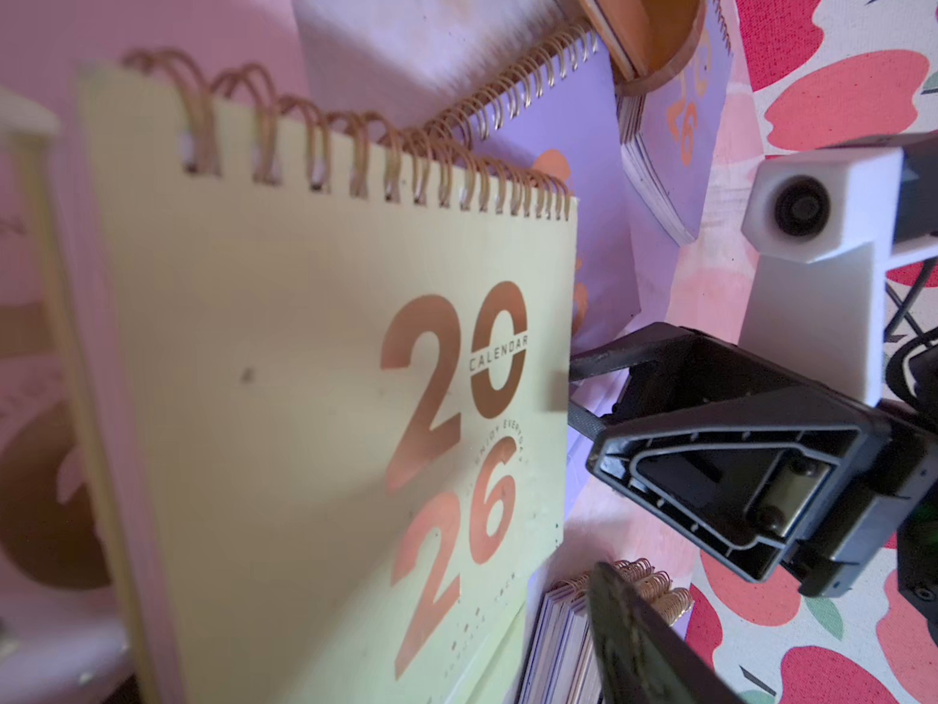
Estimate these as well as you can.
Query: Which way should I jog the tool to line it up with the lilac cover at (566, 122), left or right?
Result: right
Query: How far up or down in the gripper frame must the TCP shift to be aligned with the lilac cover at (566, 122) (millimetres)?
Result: up 92
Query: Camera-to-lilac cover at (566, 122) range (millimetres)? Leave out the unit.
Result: 155
